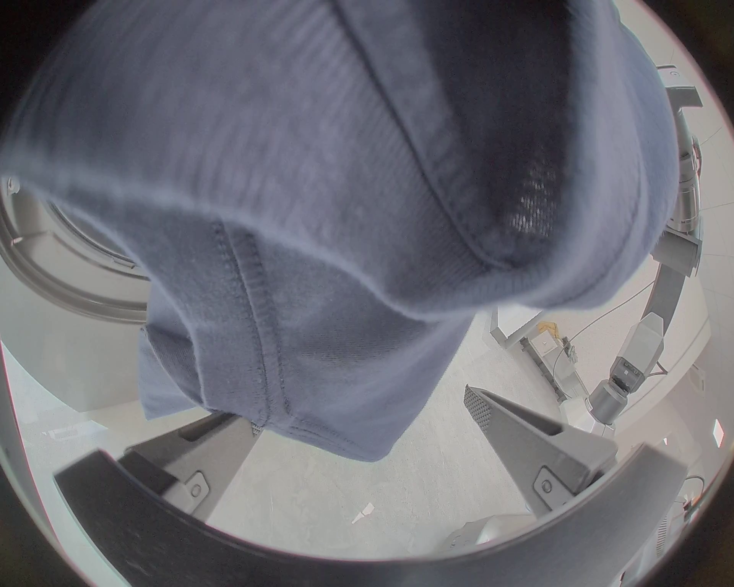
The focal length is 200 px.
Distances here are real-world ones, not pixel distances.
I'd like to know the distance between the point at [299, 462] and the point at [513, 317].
~1.883 m
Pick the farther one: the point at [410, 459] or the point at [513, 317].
the point at [513, 317]
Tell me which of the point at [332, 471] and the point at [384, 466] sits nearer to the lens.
the point at [332, 471]
